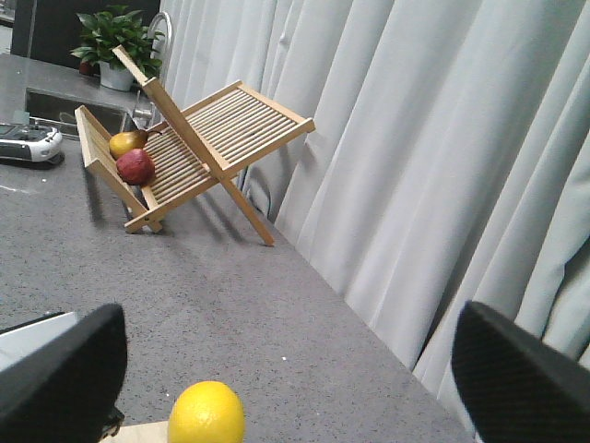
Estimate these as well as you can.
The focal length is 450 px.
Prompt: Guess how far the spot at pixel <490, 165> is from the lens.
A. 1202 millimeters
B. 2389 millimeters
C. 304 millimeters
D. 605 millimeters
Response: D. 605 millimeters

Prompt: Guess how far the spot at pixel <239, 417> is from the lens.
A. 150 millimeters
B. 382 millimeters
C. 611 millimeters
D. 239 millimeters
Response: B. 382 millimeters

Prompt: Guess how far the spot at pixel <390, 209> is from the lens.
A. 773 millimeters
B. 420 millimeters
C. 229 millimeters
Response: A. 773 millimeters

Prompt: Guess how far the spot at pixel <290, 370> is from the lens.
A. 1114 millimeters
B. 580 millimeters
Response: B. 580 millimeters

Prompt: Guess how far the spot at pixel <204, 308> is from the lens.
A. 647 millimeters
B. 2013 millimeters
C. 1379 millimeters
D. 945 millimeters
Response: A. 647 millimeters

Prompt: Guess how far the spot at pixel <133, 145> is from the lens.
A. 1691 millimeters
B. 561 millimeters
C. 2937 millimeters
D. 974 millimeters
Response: D. 974 millimeters

